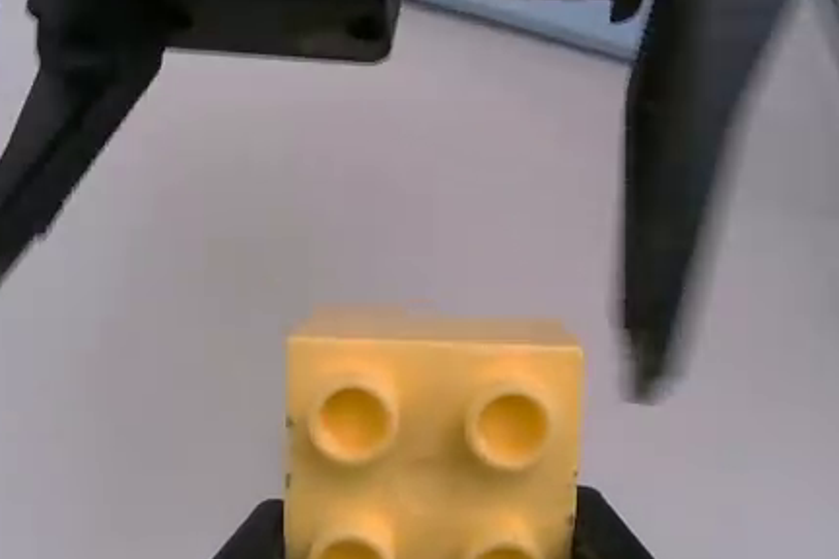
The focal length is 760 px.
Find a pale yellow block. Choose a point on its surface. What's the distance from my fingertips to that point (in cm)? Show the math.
Where the fingertips would meet: at (426, 538), depth ≈ 9.5 cm
Pale yellow block: at (434, 429), depth ≈ 8.4 cm
Ahead = object depth - fingertip depth = 8.4 - 9.5 = -1.1 cm
Right of the fingertips ≈ 0.1 cm
Down from the fingertips ≈ -1.6 cm
Total distance = √(ahead² + right² + down²) = √((-1.1)² + 0.1² + (-1.6)²) = 1.9 cm
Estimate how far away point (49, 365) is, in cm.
28.3
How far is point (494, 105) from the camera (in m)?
0.43
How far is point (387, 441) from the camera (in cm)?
8.2
